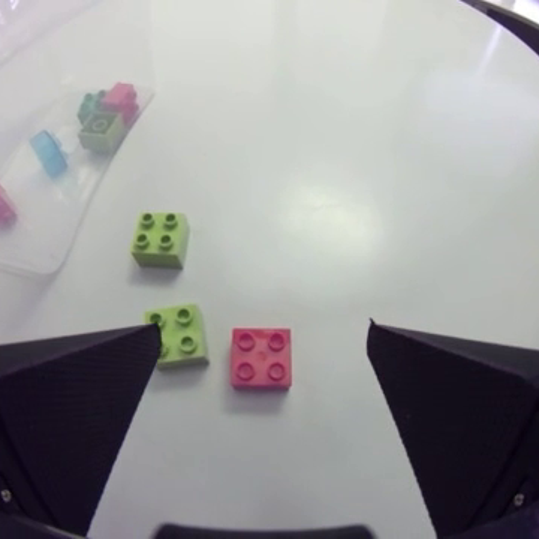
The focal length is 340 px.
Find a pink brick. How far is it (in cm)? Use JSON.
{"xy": [258, 345], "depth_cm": 17.5}
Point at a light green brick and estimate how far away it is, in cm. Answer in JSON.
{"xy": [178, 319], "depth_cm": 17.9}
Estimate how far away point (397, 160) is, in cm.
27.0
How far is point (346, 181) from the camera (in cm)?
25.7
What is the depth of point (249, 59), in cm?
35.7
